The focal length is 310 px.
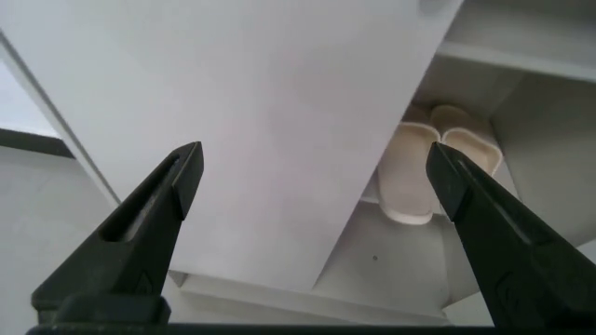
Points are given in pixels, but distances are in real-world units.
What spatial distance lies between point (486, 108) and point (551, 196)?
0.651ft

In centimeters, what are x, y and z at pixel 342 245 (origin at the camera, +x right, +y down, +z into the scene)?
(9.1, 15.7, 60.9)

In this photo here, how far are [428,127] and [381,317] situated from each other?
0.338 metres

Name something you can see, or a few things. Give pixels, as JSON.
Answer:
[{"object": "cream slippers", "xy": [407, 174]}]

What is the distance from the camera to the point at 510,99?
51.0cm

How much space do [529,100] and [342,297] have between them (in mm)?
447

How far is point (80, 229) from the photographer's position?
75.3 cm

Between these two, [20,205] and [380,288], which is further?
[20,205]

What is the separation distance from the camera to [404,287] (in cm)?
56.3

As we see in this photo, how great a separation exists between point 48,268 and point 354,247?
2.259ft

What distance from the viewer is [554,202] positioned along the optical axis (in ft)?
1.301

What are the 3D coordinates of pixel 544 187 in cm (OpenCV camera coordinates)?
(34.1, 2.9, 41.5)

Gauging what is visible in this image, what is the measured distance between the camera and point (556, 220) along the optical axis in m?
0.391

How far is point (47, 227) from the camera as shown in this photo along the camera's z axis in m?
0.750

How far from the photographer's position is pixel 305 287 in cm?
56.0

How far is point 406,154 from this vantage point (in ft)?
1.532
